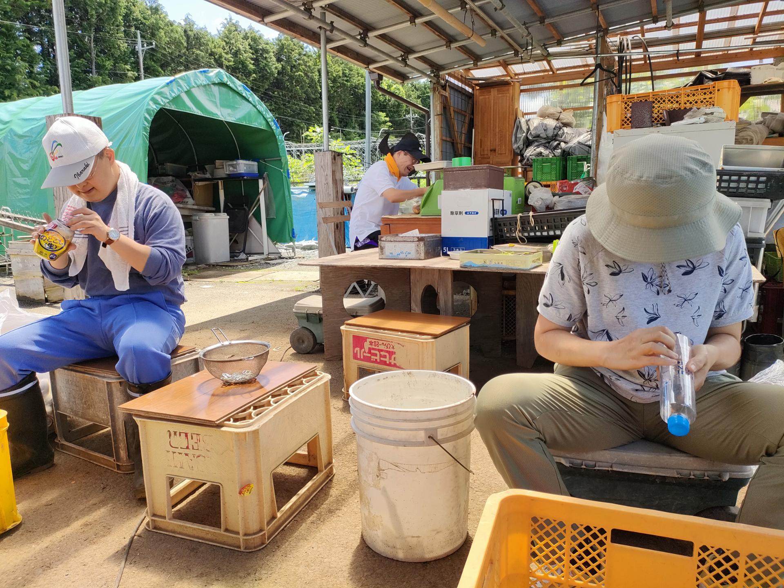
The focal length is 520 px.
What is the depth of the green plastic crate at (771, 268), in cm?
430.9
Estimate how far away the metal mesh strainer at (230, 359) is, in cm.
218.0
